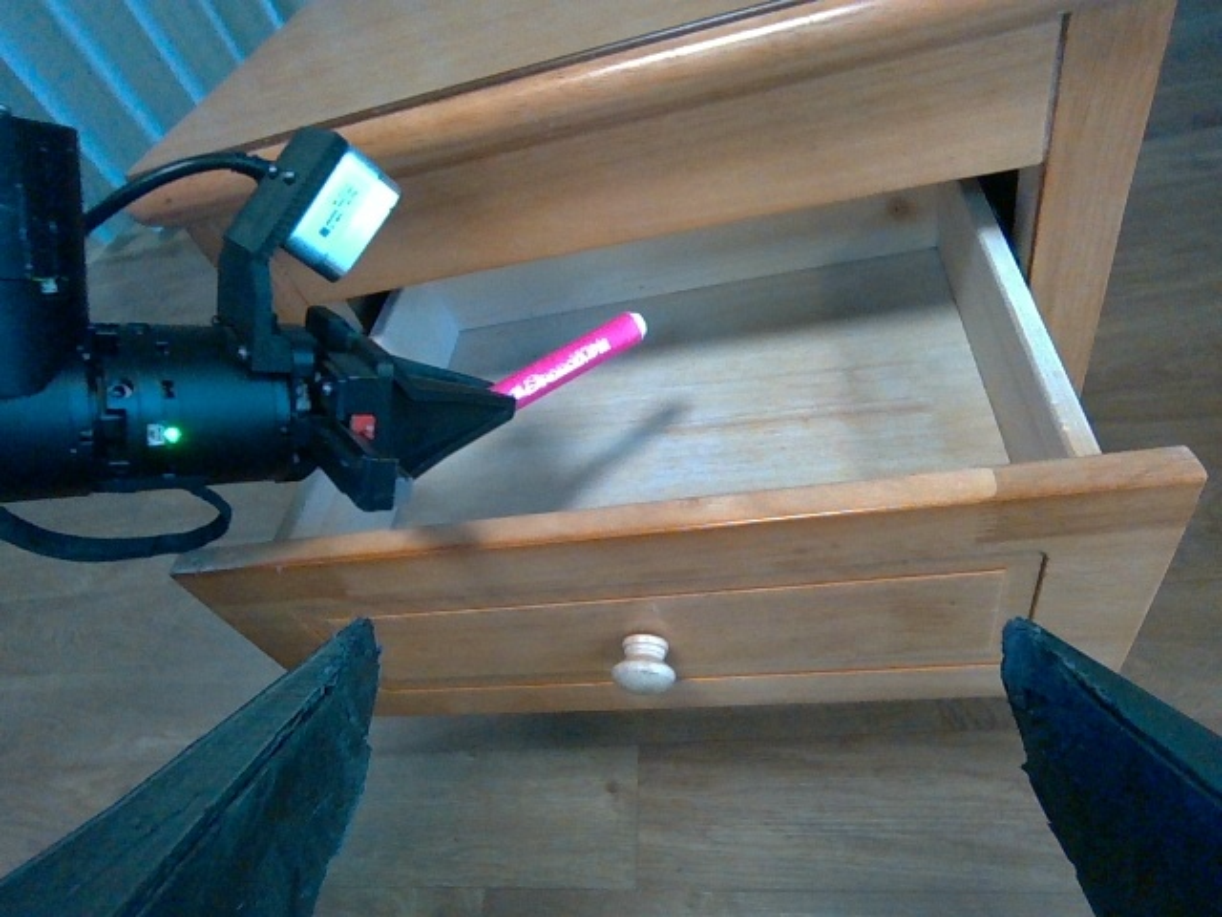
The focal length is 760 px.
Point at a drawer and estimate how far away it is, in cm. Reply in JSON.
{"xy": [808, 562], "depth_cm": 26.0}
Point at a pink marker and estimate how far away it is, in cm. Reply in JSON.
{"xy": [621, 333], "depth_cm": 35.4}
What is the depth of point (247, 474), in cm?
25.8
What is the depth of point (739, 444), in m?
0.413
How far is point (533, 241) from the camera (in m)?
0.372
